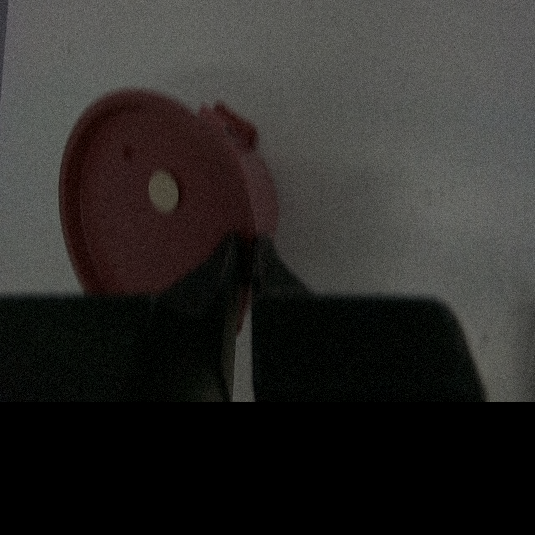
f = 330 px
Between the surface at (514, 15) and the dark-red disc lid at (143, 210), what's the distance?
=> The dark-red disc lid at (143, 210) lies at a distance from the surface at (514, 15) of about 0.266 meters.
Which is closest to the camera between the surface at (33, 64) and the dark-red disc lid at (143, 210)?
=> Out of the surface at (33, 64) and the dark-red disc lid at (143, 210), closest to the camera is the dark-red disc lid at (143, 210).
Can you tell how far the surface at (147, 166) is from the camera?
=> The surface at (147, 166) appears at a camera distance of 0.186 meters.
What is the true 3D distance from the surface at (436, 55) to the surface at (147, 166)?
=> The distance from the surface at (436, 55) to the surface at (147, 166) is 0.206 meters.
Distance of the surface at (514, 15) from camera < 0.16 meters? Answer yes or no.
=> No
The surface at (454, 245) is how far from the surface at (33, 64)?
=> The real-world distance between the surface at (33, 64) and the surface at (454, 245) is approximately 0.430 meters.
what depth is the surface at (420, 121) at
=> The surface at (420, 121) is at a depth of 0.228 meters.
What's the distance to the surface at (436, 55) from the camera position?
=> Looking through the camera, the surface at (436, 55) is about 0.224 meters away.
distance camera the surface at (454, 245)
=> Seen from the camera, the surface at (454, 245) lies at a depth of 0.223 meters.
